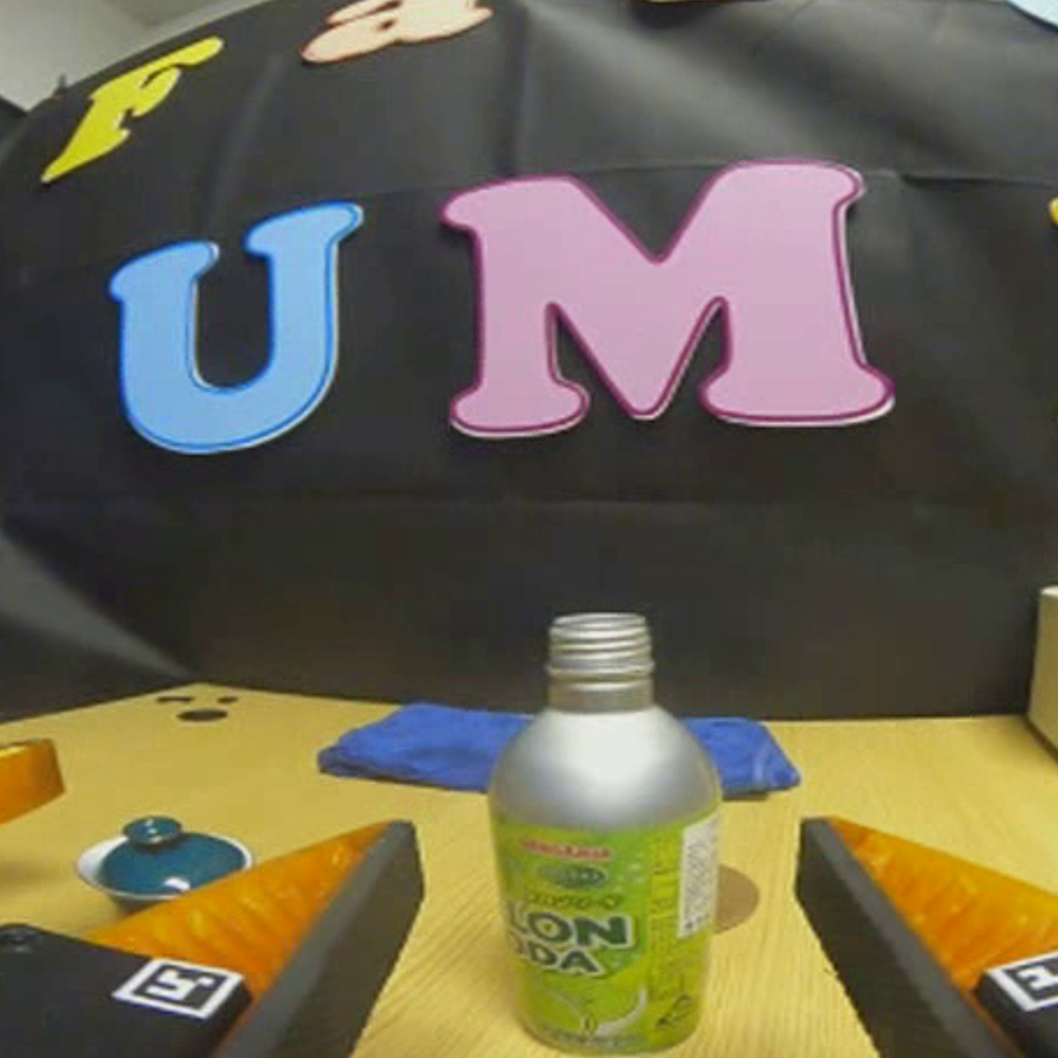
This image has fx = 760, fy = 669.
For the bottle, is its width over 46 mm? Reply YES or NO.
YES
